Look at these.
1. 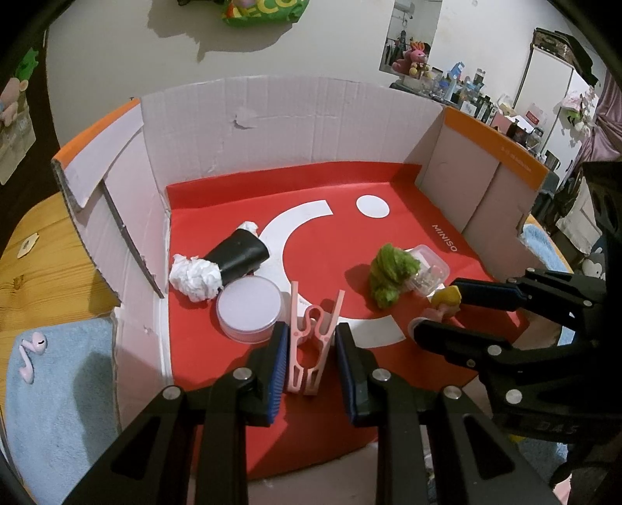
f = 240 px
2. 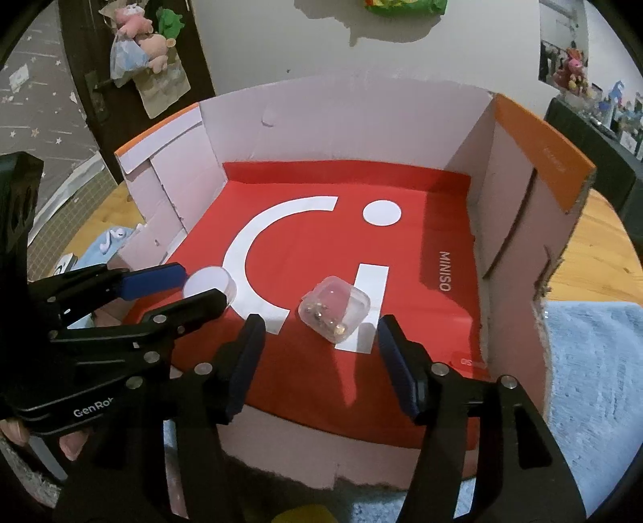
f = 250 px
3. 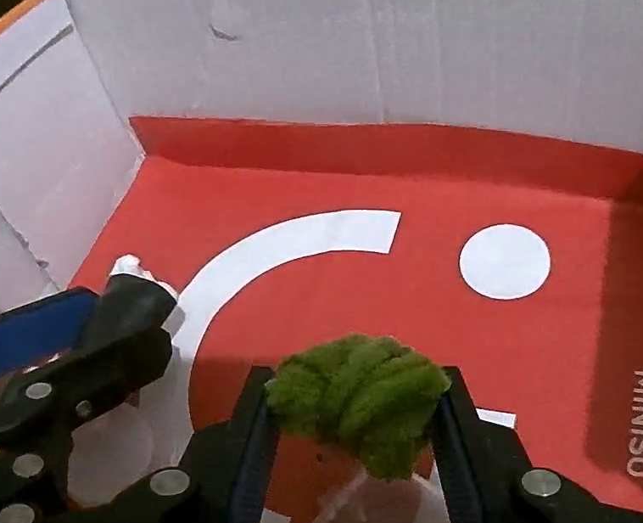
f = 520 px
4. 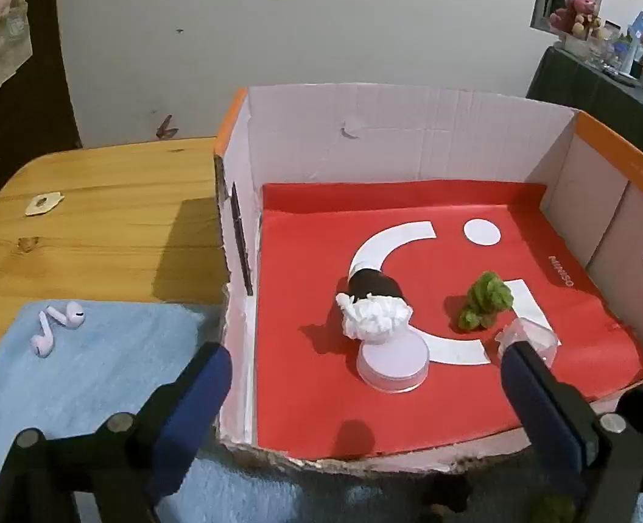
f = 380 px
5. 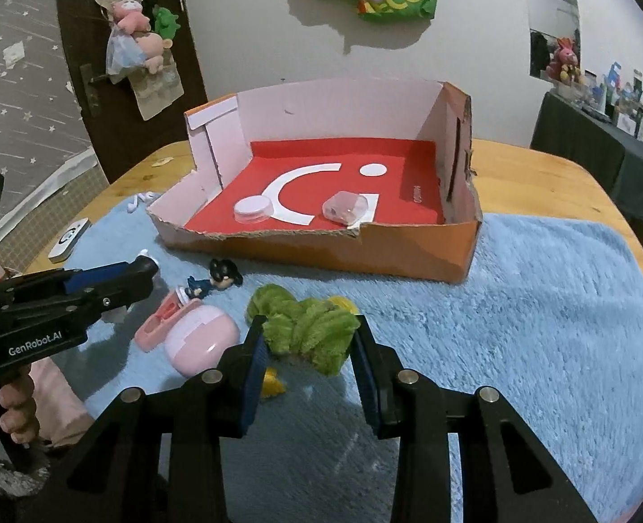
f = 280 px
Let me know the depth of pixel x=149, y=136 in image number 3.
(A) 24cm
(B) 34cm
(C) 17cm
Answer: A
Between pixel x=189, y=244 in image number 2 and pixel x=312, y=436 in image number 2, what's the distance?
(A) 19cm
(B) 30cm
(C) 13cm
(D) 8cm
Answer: A
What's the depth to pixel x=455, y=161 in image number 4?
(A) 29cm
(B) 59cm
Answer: A
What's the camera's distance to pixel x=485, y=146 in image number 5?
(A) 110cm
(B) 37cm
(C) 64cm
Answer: B
